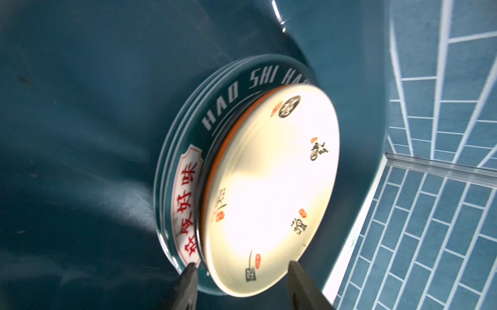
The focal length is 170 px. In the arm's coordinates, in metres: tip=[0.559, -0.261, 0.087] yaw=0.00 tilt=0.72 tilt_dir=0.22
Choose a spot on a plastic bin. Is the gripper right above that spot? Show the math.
Plastic bin: pixel (80, 107)
Where the gripper would land: (222, 238)
Gap right in the image ≈ -0.051 m
Gap up in the image ≈ 0.075 m
Image right, in the arm's axes = (cos(yaw), sin(yaw)) = (cos(0.00), sin(0.00)) = (1.000, 0.000)
Image up, in the arm's axes = (-sin(yaw), cos(yaw)) = (0.000, 1.000)
Move = gap right × image right + gap up × image up = -0.051 × (1.000, 0.000) + 0.075 × (0.000, 1.000) = (-0.051, 0.075) m
New position = tip + move = (0.559, -0.261) + (-0.051, 0.075) = (0.508, -0.186) m
Distance to move = √((-0.051)² + 0.075²) = 0.091 m
Lined up (within 0.02 m)? 0.091 ≥ 0.02, so no
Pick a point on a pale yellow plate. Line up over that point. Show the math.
Pale yellow plate: pixel (271, 188)
Where the gripper would land: (222, 238)
Gap right in the image ≈ 0.052 m
Gap up in the image ≈ 0.014 m
Image right, in the arm's axes = (cos(yaw), sin(yaw)) = (cos(0.00), sin(0.00)) = (1.000, 0.000)
Image up, in the arm's axes = (-sin(yaw), cos(yaw)) = (0.000, 1.000)
Move = gap right × image right + gap up × image up = 0.052 × (1.000, 0.000) + 0.014 × (0.000, 1.000) = (0.052, 0.014) m
New position = tip + move = (0.559, -0.261) + (0.052, 0.014) = (0.611, -0.247) m
Distance to move = √(0.052² + 0.014²) = 0.054 m
Already lined up (within 0.02 m)? 0.054 ≥ 0.02, so no
